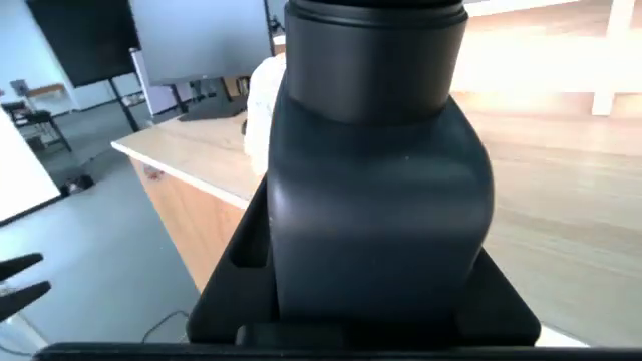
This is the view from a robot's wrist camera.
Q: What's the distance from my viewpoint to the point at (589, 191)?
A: Somewhere near 33.7 cm.
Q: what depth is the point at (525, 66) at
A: 60.1 cm or so.
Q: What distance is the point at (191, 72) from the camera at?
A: 111.8 cm.
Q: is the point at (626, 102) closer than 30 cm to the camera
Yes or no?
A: No.
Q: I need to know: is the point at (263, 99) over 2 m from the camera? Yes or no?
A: No.
